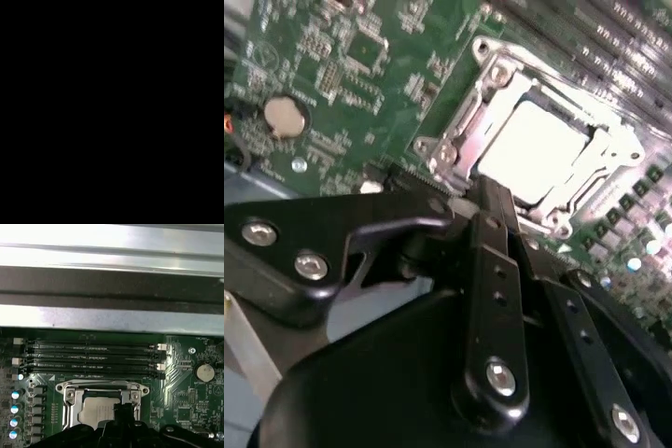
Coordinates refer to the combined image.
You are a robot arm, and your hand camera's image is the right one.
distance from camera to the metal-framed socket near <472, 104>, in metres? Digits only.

0.173

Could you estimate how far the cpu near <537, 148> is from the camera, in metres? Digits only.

0.180

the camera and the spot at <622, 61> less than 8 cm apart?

No

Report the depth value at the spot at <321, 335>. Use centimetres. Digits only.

7.3

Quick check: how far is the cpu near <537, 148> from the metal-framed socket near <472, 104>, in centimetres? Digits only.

3.8

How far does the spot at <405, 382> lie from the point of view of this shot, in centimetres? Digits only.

6.3

